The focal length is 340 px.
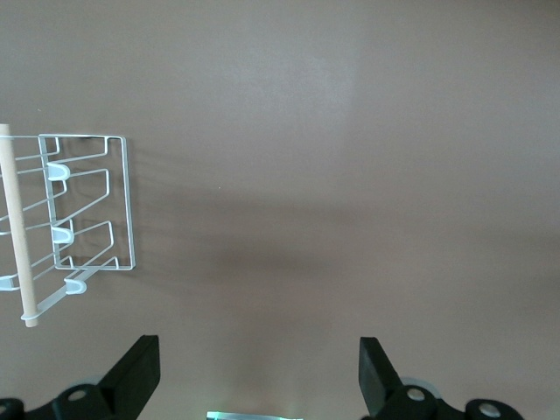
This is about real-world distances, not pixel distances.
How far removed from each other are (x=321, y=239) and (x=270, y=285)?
12.4 centimetres

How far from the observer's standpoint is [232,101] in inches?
20.74

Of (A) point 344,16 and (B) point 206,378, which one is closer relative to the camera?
(A) point 344,16

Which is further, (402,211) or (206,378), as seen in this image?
(206,378)

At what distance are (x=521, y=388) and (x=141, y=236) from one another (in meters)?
0.796

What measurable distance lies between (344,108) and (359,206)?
164 millimetres

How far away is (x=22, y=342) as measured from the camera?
628mm

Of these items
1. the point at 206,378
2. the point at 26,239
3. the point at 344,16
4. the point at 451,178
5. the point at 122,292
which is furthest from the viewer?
the point at 206,378

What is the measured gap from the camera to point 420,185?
1.862 feet

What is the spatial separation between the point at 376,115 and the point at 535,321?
0.500 metres

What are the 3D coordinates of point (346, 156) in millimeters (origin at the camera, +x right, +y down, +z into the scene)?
(103, -94, 552)

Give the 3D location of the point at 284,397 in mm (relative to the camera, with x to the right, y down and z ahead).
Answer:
(4, 366, 671)

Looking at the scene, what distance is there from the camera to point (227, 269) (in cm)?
59.9

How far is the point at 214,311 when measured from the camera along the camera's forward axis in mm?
619

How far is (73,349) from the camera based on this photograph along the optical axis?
634 millimetres

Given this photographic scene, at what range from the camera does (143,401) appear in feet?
0.435

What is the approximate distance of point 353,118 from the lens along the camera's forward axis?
53.7 cm

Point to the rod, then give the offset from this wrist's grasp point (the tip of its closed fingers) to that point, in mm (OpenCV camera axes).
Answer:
[17,237], offset (-307, -34, 239)
